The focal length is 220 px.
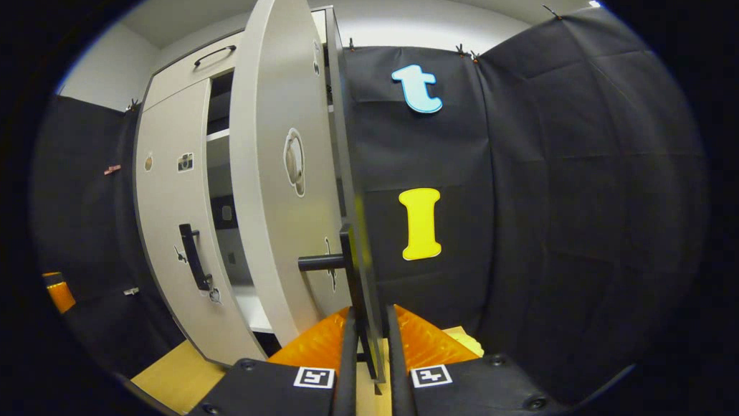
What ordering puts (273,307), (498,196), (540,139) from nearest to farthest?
(273,307)
(540,139)
(498,196)

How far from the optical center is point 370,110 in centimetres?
58.8

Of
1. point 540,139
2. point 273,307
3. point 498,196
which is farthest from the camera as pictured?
point 498,196

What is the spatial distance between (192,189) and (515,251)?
84.3 centimetres

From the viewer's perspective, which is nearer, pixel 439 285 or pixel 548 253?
pixel 548 253

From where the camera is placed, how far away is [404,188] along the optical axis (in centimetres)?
63.0

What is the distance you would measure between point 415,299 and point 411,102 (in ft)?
2.426

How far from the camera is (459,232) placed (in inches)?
25.74

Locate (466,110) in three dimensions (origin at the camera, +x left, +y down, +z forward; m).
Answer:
(-0.329, -0.380, 0.603)

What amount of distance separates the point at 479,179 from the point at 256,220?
0.690 metres

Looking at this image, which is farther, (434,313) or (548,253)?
(434,313)

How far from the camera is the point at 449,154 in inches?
24.54

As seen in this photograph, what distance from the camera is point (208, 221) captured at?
24.2cm

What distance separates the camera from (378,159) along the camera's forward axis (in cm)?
61.5

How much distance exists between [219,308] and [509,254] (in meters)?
0.805

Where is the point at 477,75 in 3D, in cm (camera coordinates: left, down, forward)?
(-40.6, -57.5, 57.3)

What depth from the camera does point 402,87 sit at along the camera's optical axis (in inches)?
23.15

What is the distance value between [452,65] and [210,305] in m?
1.039

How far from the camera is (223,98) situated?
0.346 m

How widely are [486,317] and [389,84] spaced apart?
3.376 feet

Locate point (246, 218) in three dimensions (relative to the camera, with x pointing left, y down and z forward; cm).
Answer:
(5.9, 0.5, 9.1)

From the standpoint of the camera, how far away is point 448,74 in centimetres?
58.3

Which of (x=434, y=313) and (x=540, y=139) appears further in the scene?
(x=434, y=313)
